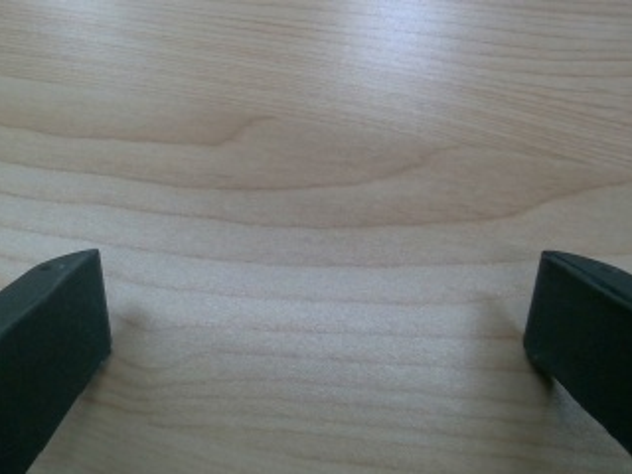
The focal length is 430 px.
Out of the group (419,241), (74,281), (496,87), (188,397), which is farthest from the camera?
(496,87)

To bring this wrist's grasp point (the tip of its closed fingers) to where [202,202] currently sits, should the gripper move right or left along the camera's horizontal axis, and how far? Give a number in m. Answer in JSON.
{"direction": "left", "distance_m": 0.029}

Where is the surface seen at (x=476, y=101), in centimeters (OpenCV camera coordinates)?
(4.8, -4.1, 13.3)

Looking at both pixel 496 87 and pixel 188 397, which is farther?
pixel 496 87

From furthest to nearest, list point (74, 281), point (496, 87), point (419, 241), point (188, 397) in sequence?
point (496, 87), point (419, 241), point (188, 397), point (74, 281)

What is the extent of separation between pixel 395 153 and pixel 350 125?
0.02 m

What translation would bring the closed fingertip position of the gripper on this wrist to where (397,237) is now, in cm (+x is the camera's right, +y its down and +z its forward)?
(2.1, -0.6, -0.3)

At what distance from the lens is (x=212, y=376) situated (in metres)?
0.09

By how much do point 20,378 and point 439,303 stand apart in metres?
0.08

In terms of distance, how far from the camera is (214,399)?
8.9 centimetres

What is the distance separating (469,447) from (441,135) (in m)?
0.08

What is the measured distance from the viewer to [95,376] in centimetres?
8.9

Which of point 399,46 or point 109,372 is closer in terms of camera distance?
point 109,372

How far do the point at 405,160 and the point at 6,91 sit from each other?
122 mm

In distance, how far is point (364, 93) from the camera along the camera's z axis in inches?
5.18

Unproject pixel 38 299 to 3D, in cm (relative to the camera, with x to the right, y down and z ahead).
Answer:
(-4.2, 0.9, 6.1)

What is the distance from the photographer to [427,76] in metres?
0.14

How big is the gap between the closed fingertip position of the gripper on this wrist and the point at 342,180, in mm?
23

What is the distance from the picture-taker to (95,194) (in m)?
0.11

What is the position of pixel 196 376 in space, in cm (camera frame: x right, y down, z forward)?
(-2.6, 3.0, 9.1)

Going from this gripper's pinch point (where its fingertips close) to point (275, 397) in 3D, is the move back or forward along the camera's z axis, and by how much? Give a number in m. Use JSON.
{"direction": "back", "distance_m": 0.022}

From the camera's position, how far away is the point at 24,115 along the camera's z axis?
0.12 metres

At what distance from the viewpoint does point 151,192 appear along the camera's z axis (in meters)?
0.11

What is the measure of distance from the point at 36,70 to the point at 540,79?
6.22 inches

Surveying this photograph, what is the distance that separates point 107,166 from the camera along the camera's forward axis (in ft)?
0.37
